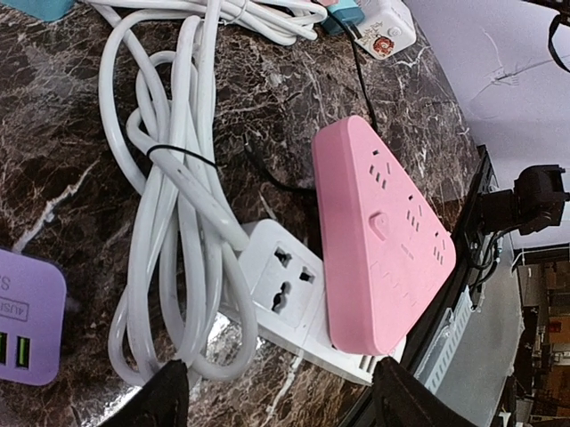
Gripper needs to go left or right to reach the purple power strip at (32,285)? Left
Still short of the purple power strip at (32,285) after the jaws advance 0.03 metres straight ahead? No
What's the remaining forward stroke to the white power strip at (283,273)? 0.063 metres
